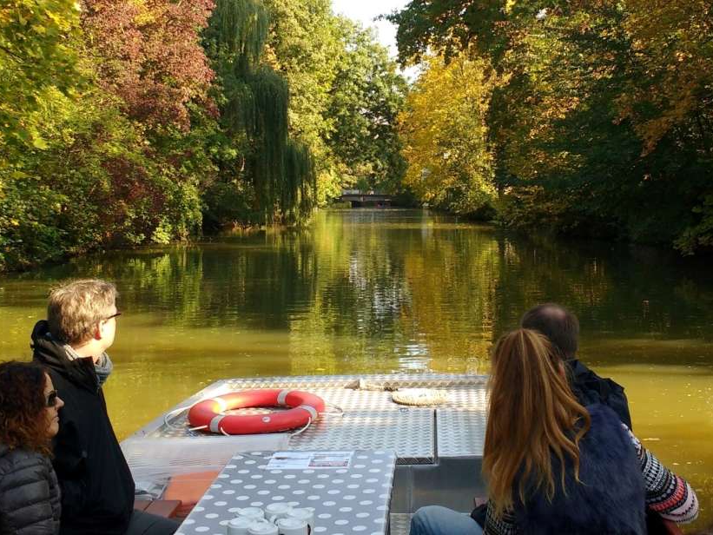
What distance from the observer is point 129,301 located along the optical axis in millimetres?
16833

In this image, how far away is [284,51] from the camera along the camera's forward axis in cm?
4241

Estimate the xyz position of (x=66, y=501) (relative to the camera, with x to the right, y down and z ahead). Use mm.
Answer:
(-978, 789, 3429)

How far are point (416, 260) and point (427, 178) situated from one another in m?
28.0

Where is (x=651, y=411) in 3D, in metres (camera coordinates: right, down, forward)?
(2.49, 1.21, 8.79)

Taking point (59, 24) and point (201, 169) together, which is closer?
point (59, 24)

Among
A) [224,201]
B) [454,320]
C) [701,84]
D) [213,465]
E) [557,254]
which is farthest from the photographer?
[224,201]

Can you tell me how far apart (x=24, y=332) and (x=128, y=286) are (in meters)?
5.89

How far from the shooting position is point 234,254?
27984mm

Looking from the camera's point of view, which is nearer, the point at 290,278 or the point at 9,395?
the point at 9,395

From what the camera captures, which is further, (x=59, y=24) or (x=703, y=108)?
(x=703, y=108)

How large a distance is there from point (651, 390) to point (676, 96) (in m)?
10.7

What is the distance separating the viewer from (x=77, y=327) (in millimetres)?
3581

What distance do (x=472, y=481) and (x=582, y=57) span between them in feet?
80.3

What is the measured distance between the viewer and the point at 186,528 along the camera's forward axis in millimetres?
2979

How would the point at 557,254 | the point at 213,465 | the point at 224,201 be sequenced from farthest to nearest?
the point at 224,201 > the point at 557,254 > the point at 213,465

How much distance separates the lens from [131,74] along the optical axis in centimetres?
2744

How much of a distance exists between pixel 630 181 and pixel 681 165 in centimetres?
180

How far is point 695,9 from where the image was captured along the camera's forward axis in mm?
18488

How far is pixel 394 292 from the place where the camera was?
18.4m

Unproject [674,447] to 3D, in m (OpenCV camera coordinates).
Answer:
(2.32, 1.32, 7.62)

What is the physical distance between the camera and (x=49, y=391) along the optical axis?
118 inches

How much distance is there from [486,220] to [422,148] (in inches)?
201
